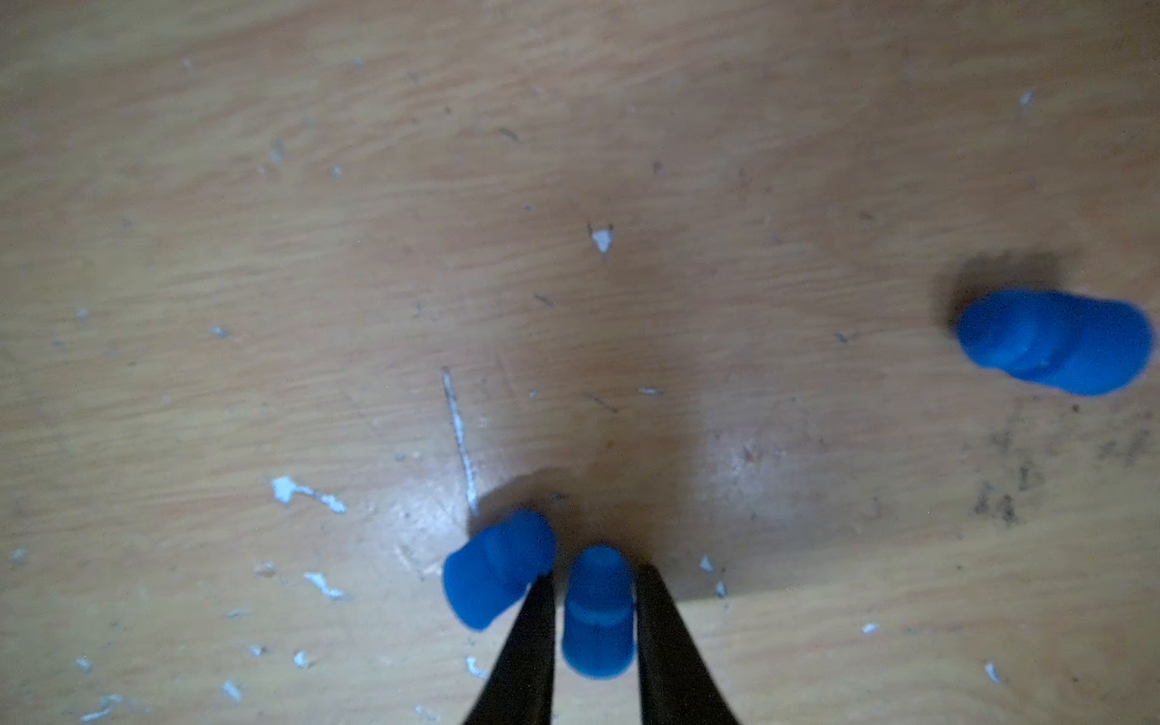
Q1. Please work out how wide the blue stopper is.
A1. 1.4 centimetres

